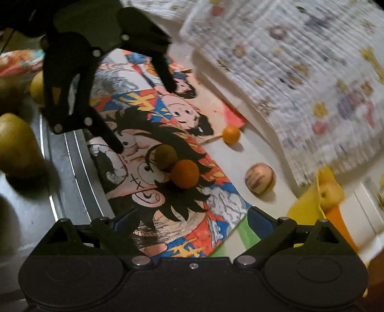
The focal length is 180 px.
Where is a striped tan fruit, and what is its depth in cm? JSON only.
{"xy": [259, 178], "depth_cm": 25.7}
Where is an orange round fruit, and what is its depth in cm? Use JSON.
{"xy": [185, 173], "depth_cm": 20.1}
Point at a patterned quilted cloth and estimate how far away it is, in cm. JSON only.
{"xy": [299, 84], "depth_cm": 25.2}
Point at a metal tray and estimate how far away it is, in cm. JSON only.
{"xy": [67, 168], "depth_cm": 15.4}
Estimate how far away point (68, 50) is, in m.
0.10
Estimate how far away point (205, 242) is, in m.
0.18
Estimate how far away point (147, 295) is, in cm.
3.8
